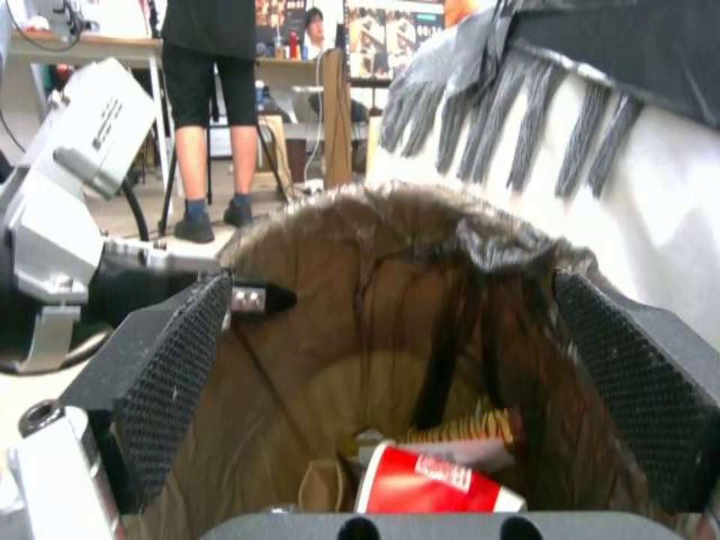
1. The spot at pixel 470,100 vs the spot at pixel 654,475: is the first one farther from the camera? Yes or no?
yes
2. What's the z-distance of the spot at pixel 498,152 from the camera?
Close to 401 mm.
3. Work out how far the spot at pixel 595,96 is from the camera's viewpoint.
Looks like 300 mm.
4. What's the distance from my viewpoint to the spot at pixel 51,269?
Close to 165 mm.
